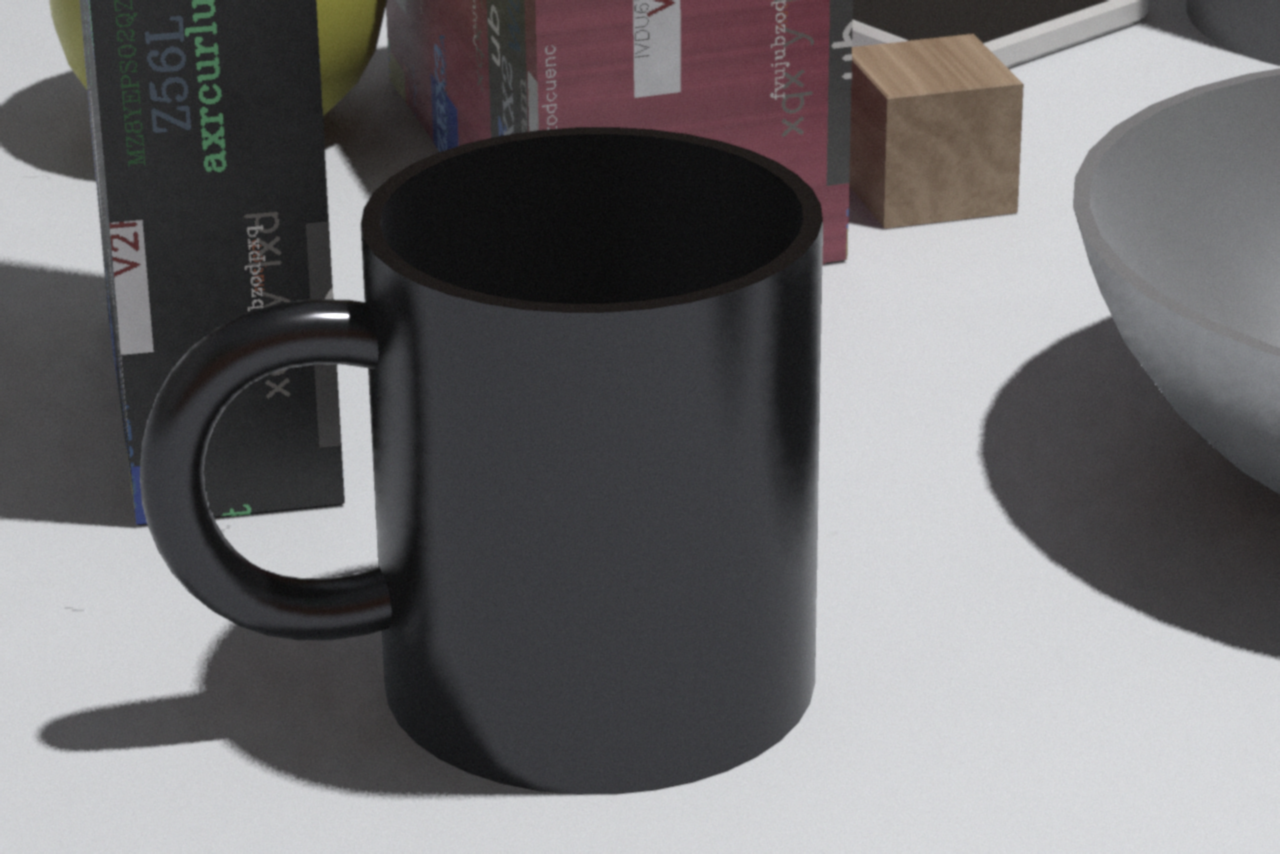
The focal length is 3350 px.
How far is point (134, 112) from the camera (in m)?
0.562
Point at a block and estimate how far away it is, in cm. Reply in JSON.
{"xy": [934, 131], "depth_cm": 70.3}
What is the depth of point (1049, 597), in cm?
57.3
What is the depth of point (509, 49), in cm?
67.4
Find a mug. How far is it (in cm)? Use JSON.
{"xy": [555, 456], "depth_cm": 49.3}
